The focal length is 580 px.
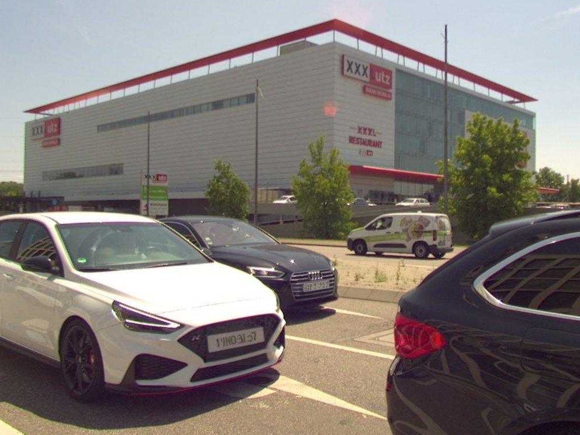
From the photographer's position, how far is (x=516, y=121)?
3318 centimetres

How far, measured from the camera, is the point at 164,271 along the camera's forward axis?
16.5ft

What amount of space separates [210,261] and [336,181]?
122 feet

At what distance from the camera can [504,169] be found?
3354 centimetres

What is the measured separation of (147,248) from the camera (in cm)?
666

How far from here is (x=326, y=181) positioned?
137 feet

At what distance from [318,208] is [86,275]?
123 ft

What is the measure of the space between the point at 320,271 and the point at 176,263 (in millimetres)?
3130

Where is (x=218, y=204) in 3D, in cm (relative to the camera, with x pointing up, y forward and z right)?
(115, 5114, -628)

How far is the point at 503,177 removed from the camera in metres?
32.3

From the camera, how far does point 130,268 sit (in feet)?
15.9

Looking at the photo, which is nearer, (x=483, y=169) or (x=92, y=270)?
(x=92, y=270)

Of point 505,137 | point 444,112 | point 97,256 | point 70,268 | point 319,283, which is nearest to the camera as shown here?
point 70,268

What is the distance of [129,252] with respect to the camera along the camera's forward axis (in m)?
6.24

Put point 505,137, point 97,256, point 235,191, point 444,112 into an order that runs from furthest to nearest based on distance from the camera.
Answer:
point 235,191, point 505,137, point 444,112, point 97,256

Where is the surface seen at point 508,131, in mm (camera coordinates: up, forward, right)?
(4935, 33498, 12846)

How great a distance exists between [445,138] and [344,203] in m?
12.7

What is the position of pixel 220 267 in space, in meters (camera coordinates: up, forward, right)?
(-0.45, 5.48, -0.65)

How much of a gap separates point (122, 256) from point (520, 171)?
98.2ft

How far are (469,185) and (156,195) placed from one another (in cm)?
3279

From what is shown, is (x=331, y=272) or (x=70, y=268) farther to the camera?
(x=331, y=272)

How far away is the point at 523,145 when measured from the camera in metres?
32.5

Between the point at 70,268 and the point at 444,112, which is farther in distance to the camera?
the point at 444,112
